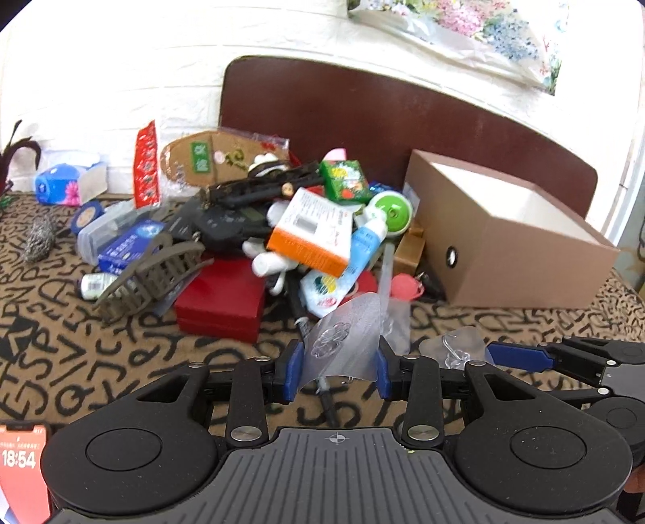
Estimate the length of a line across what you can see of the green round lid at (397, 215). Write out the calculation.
Actual size ≈ 5.3 cm
Endpoints: (385, 194), (405, 228)
Apparent size = √((405 − 385)² + (228 − 194)²) = 39 px
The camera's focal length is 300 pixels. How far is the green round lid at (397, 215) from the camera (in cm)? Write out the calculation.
Depth = focal length × actual size ÷ apparent size = 300 × 5.3 ÷ 39 = 40.8 cm
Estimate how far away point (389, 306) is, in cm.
26.8
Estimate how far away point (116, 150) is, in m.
0.421
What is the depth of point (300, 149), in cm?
46.8
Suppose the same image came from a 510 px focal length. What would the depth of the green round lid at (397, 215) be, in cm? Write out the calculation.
Depth = focal length × actual size ÷ apparent size = 510 × 5.3 ÷ 39 = 69.3 cm
